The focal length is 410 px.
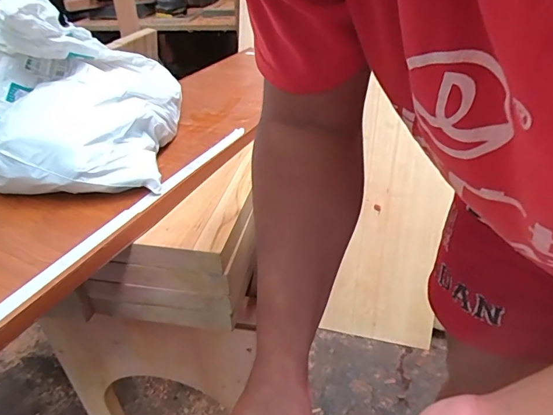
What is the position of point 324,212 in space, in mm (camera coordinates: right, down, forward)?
(41, 4, 360)

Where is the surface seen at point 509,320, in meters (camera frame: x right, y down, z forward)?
(0.259, 0.126, 0.470)

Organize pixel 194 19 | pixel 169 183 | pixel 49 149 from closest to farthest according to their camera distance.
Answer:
1. pixel 49 149
2. pixel 169 183
3. pixel 194 19

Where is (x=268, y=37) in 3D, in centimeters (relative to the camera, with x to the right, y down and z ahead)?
(-0.6, -12.5, 30.1)

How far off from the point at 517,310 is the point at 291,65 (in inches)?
14.33

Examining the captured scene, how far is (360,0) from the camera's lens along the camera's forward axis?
24.9cm

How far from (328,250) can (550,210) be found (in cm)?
17.5

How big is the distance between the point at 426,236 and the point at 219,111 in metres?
0.686

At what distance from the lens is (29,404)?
102.9cm

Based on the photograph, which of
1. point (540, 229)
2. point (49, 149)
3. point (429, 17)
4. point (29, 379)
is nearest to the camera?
point (429, 17)

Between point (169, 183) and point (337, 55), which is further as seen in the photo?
point (169, 183)

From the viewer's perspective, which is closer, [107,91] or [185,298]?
[185,298]

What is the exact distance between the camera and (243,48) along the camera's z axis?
3.792 ft

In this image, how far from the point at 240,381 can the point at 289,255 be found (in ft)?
1.234

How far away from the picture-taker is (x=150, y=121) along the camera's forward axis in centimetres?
54.2

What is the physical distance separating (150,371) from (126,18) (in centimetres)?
111.1

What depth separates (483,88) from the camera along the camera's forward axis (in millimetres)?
232

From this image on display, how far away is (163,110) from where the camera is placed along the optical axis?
1.897 feet

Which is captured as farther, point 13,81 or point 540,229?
point 13,81

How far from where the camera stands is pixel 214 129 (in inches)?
26.73

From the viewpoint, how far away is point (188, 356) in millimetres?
625

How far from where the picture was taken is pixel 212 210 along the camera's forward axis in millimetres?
508

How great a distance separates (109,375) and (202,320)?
30.6 cm
